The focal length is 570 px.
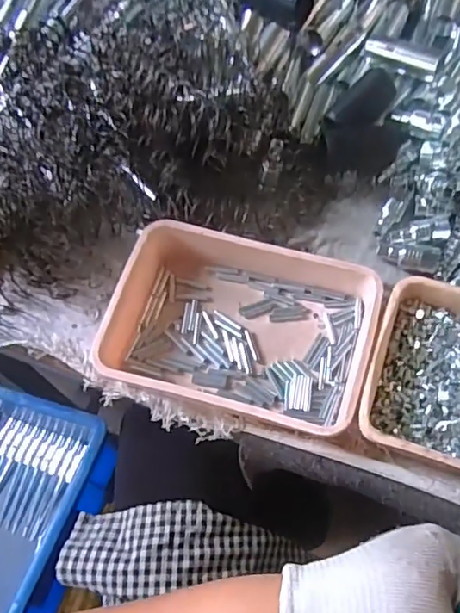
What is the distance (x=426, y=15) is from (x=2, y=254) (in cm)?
45.2

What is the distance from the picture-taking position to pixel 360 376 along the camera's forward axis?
402 millimetres

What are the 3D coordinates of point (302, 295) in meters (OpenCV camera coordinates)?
(0.062, -0.007, 0.477)

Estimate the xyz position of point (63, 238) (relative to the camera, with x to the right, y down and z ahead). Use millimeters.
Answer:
(-139, -55, 504)

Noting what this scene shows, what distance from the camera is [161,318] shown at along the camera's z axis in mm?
482

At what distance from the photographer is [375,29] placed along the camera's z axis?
0.563 metres

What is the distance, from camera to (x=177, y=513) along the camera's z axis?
1.638 feet

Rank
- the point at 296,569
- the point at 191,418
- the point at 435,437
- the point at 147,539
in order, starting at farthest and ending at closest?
the point at 147,539 → the point at 191,418 → the point at 435,437 → the point at 296,569

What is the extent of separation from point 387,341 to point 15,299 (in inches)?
12.21

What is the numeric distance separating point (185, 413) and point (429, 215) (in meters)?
0.268

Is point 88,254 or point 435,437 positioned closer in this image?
point 435,437

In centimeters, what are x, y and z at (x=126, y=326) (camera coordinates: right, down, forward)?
(-8.2, 1.9, 46.7)

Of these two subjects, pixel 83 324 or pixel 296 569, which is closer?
pixel 296 569

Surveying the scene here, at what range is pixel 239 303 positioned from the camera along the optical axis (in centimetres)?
48.0

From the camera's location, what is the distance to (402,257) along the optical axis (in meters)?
0.474

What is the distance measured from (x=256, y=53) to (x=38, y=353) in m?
0.336

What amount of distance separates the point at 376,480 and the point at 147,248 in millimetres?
258

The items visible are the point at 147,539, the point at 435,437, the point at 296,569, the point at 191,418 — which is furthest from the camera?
the point at 147,539

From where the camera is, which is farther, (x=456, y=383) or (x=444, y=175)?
(x=444, y=175)

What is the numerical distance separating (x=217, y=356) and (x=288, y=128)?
8.87 inches

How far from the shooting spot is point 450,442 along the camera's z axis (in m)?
0.401

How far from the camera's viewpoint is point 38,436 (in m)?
0.764

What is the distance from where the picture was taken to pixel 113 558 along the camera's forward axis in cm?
49.0
